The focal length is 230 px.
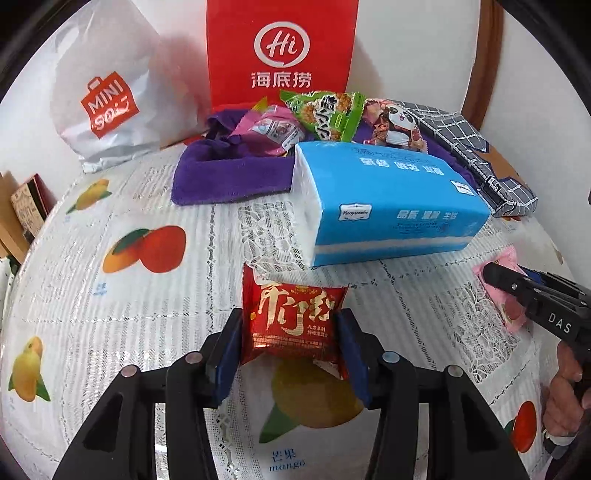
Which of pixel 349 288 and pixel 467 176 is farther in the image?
pixel 467 176

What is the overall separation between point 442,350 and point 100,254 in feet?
0.918

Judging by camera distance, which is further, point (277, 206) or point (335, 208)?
point (277, 206)

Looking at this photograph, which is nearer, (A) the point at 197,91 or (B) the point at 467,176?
(B) the point at 467,176

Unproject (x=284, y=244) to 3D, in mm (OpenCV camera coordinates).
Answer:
(-5, -9, 169)

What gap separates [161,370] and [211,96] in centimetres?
37.6

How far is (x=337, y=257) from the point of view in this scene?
0.149m

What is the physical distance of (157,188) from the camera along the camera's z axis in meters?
0.215

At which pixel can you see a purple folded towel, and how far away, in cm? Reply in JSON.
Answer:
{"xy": [229, 173], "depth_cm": 17.9}

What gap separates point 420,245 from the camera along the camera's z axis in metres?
0.153

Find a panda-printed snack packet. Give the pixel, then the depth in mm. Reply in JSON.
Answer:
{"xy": [395, 122], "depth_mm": 195}

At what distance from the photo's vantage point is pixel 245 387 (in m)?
0.101

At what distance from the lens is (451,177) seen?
0.146 meters

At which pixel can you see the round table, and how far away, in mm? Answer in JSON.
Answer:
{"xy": [177, 306], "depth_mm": 130}

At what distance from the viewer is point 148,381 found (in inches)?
2.47

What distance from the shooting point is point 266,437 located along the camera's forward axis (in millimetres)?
82

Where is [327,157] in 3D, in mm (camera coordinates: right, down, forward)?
(24, -66, 140)

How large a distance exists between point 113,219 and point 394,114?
0.319 m

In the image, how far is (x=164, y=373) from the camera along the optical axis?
0.225ft

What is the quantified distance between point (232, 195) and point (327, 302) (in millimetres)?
131

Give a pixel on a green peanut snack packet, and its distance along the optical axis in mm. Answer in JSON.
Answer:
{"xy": [325, 114], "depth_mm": 172}

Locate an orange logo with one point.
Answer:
(107,96)

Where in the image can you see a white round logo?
[280, 51]
